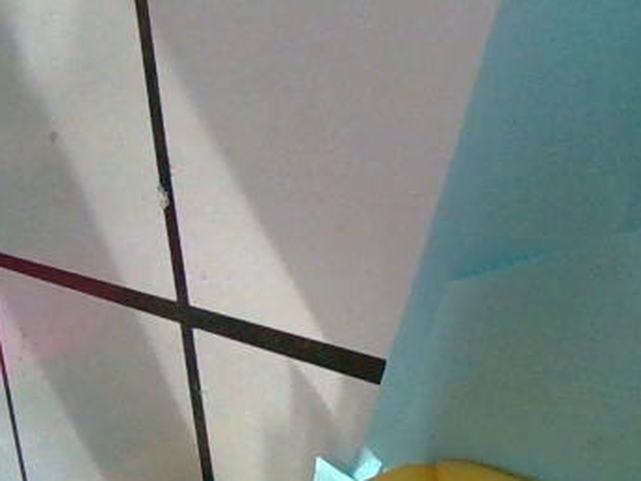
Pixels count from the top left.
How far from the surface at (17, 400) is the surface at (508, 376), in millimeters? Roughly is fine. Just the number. 168
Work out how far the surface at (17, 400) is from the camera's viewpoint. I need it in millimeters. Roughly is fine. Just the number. 212
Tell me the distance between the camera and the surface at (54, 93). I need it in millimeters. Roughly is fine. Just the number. 154
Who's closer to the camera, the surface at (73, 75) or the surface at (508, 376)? surface at (508, 376)
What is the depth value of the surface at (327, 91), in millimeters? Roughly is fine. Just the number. 94
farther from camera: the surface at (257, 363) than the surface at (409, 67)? yes
